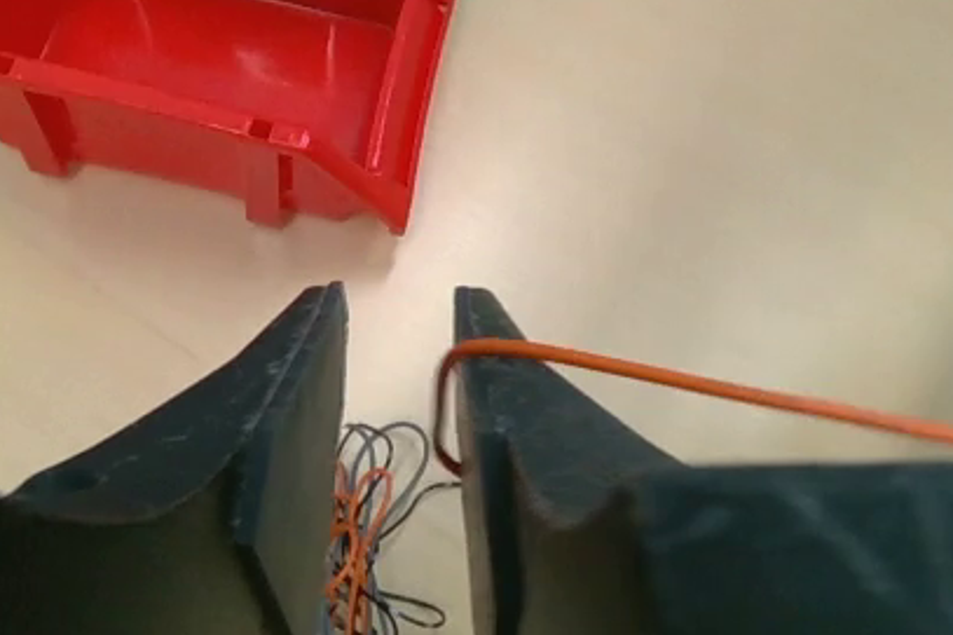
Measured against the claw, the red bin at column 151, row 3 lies left.
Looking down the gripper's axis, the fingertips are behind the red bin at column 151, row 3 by 0.246 metres.
